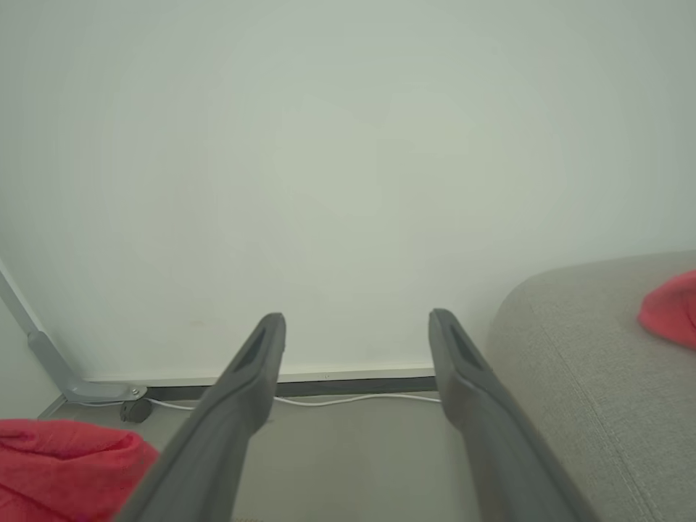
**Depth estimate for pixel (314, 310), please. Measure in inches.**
28.1 inches.

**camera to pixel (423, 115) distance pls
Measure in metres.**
0.540 metres.

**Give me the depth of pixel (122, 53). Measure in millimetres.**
551 millimetres.

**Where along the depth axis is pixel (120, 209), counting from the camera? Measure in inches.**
26.1 inches.

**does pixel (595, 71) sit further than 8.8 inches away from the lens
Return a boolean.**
True

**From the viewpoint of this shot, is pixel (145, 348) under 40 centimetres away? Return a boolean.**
False

